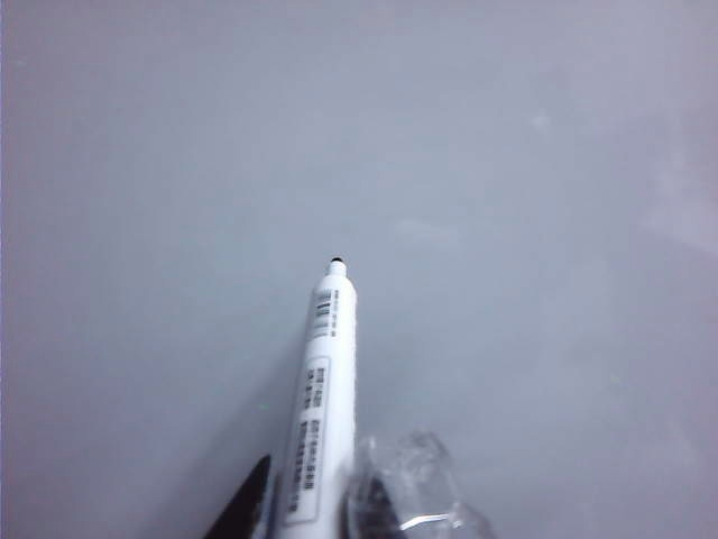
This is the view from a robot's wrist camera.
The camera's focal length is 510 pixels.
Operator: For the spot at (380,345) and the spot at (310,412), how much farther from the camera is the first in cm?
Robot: 11.1 cm
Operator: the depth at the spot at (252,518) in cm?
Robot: 8.1 cm
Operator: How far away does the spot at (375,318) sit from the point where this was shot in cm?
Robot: 22.2 cm
